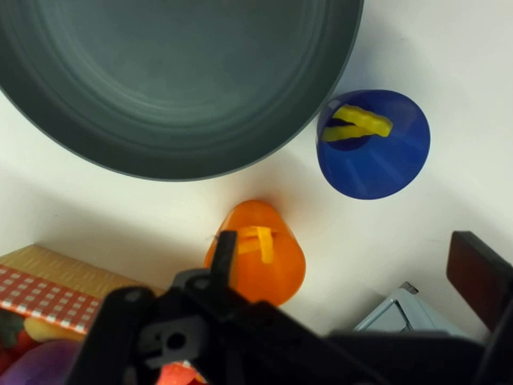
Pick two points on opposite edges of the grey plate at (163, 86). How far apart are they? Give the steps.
Actual span ≈ 21.7 cm
Edges: (1, 90), (333, 90)
Span in the image = 333 − 1 = 332 px
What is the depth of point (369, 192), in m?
0.287
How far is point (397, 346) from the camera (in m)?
0.092
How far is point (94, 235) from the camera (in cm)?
36.3
